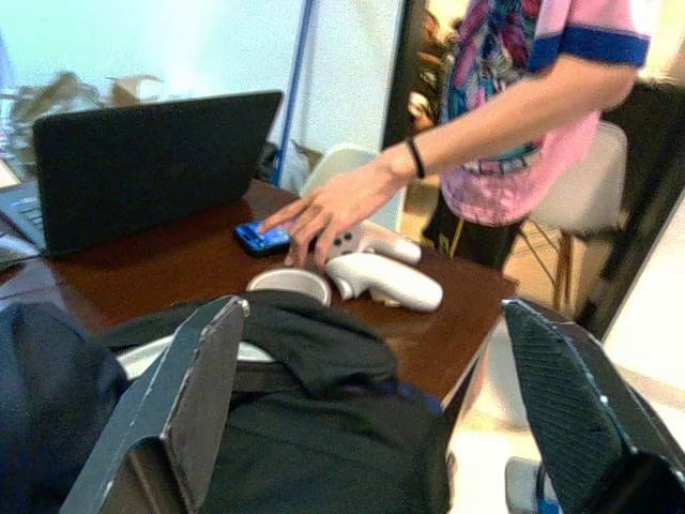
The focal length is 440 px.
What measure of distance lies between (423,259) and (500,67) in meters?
0.378

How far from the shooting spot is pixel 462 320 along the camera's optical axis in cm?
50.3

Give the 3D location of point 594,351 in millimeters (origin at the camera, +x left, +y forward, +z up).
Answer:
(-47, 83, -18)

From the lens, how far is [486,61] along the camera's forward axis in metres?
0.733

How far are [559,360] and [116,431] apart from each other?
3.14 inches

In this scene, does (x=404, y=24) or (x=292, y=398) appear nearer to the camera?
(x=292, y=398)

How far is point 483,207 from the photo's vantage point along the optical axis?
2.716ft

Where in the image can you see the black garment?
(322, 451)

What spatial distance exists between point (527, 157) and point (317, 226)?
1.372 ft

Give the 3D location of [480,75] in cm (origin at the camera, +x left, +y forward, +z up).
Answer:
(-23.4, 75.6, 31.2)

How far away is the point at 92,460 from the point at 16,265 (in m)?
0.547

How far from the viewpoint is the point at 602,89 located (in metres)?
0.511

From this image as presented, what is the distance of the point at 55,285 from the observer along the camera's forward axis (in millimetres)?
475

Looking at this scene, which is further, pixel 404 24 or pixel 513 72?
pixel 404 24

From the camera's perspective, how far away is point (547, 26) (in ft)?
1.722

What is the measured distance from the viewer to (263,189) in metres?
0.757

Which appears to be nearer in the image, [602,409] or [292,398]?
[602,409]

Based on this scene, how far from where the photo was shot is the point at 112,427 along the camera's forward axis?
0.070 m
